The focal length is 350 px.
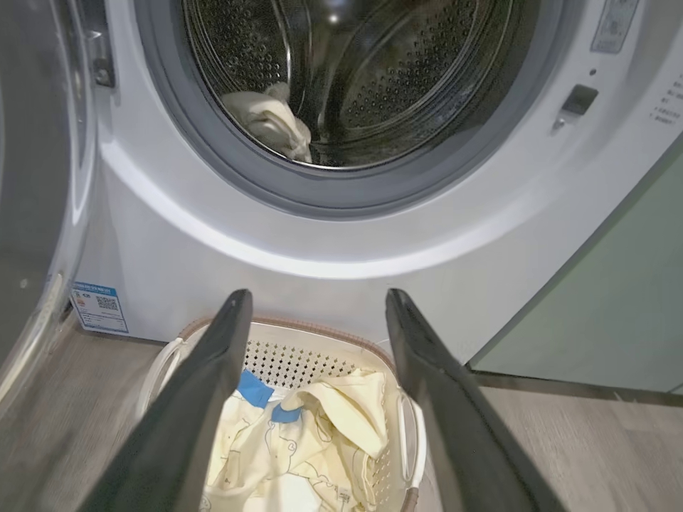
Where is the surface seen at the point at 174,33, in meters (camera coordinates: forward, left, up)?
(0.258, 0.132, 0.177)

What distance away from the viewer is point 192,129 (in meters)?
0.310

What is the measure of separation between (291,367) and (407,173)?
31.5 centimetres

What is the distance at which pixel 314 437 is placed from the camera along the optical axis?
43.0 centimetres

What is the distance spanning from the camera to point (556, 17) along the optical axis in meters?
0.253

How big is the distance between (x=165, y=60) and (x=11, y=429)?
0.522 metres

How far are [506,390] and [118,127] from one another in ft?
2.416

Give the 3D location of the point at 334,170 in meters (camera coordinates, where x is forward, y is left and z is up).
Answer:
(0.377, 0.009, 0.093)

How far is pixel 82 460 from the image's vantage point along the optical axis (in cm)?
42.3

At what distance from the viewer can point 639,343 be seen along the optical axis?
1.762ft

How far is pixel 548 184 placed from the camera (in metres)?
0.345

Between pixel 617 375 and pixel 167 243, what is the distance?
73.4cm

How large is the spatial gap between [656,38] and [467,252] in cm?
23.2

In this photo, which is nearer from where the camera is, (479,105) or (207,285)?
(479,105)

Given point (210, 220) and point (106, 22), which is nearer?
point (106, 22)

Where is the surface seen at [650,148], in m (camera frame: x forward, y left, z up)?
(0.309, -0.272, 0.095)

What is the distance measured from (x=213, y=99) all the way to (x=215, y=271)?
194mm

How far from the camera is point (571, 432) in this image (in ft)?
2.117

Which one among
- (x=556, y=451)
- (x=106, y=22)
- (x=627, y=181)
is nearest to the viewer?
(x=106, y=22)

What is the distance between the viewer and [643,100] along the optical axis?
0.917ft

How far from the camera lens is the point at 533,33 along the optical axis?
260 millimetres

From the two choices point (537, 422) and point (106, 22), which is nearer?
point (106, 22)

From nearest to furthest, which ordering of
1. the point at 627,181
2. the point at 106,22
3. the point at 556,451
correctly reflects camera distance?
the point at 106,22, the point at 627,181, the point at 556,451
